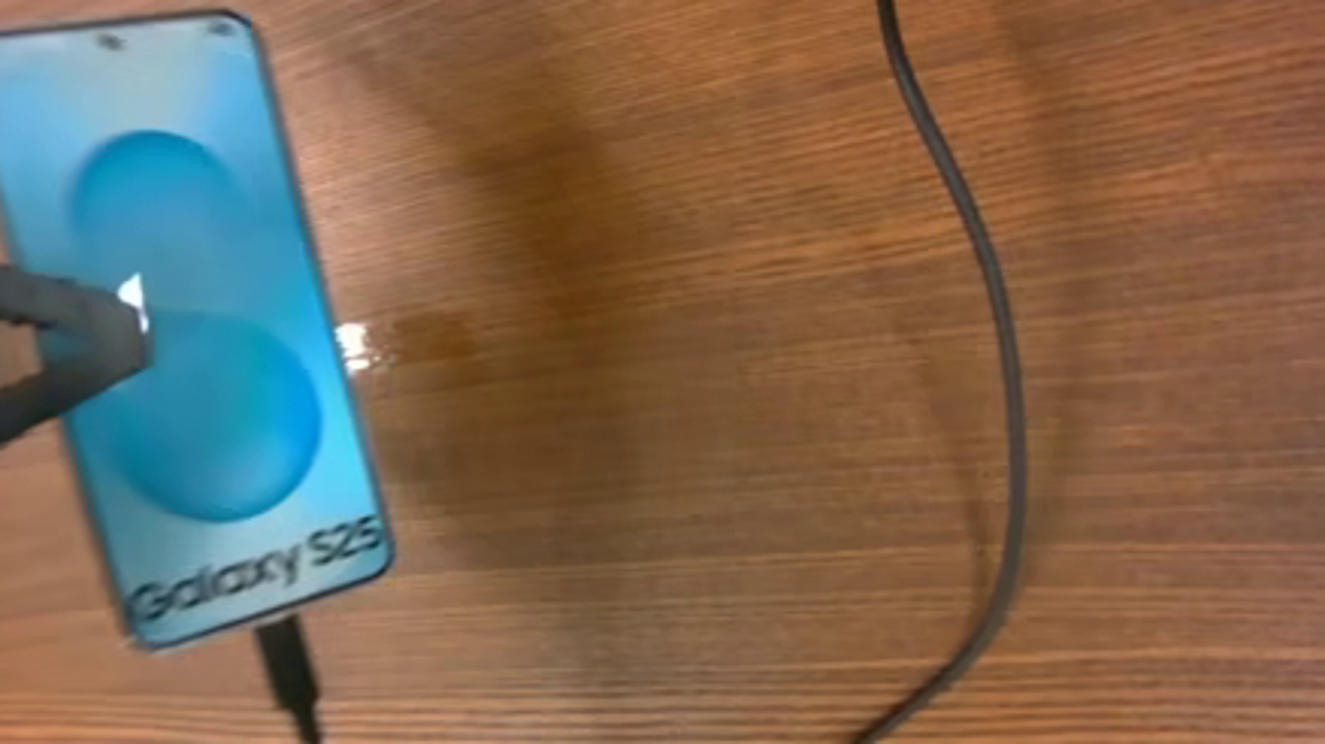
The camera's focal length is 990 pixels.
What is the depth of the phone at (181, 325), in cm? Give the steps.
Physical size ≈ 14.0 cm
Edge pixels: (95, 23), (265, 616)
Size in the image = √((265 − 95)² + (616 − 23)²) = 617 px
Distance = focal length × physical size ÷ size in the image = 990 × 14.0 ÷ 617 = 22.5 cm
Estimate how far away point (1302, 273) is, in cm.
24.8
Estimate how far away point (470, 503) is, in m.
0.344
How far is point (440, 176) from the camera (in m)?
0.330
